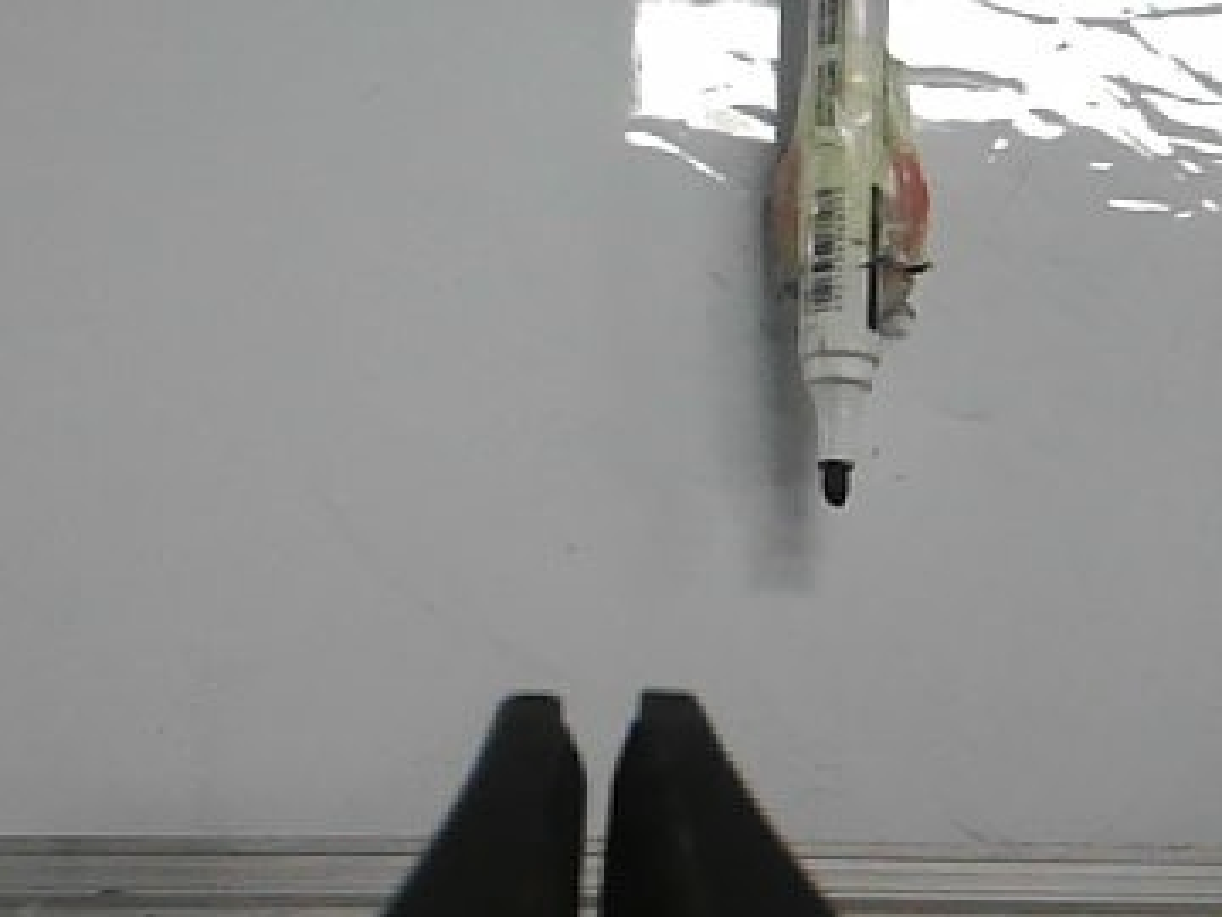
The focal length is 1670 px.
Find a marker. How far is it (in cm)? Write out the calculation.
Pixel: (850, 202)
Edge pixels: (782, 157), (918, 157)
Apparent span = 918 - 782 = 136 px
Actual span ≈ 2.5 cm
Distance from the camera = focal length * actual span / apparent span = 1670 * 2.5 / 136 = 30.7 cm
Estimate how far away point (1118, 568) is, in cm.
30.9
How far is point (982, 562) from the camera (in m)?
0.308
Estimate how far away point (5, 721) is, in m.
0.289
